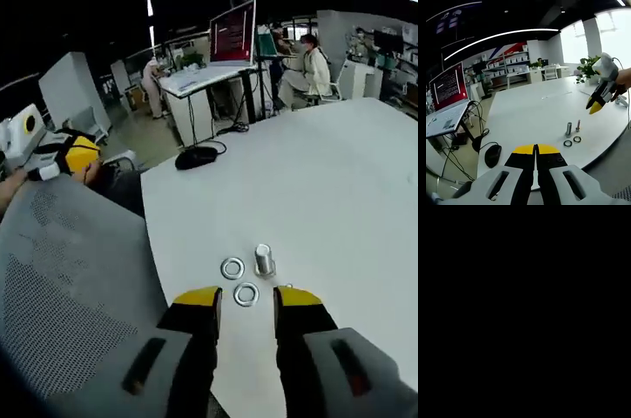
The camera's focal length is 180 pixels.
(1) What's the camera's distance to the steel cylinder @ (264, 259)?
Solution: 20.1 cm
(2) Pixel (356, 116) vs the round white table @ (359, 200): is the first one farther from the camera? Answer yes or no.
Solution: Yes
(3) Work out how far pixel (165, 274) is from the camera's viewpoint.
Solution: 29.4 cm
(4) For this image, determine the depth of pixel (130, 188).
Solution: 86.3 cm
(5) How far do you reckon pixel (130, 188) is from pixel (356, 116)?
Solution: 104.6 cm
(6) How far off is the steel cylinder @ (264, 259) from the round white table @ (359, 200)?
Solution: 23.6 cm
